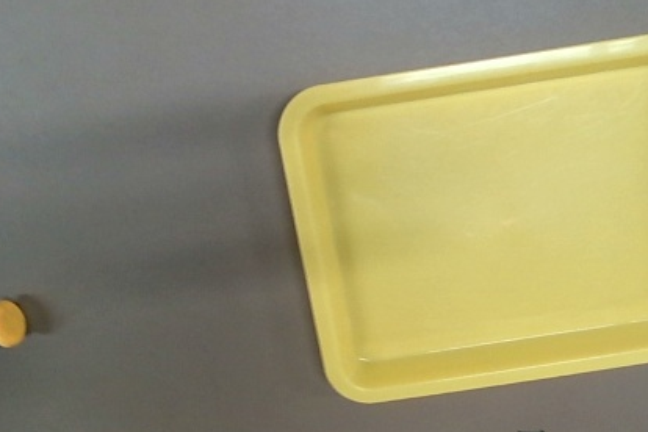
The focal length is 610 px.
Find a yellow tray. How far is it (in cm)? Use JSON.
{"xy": [512, 218], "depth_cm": 49.5}
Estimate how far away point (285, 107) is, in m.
0.47
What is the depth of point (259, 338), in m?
0.52
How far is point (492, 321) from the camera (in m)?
0.52
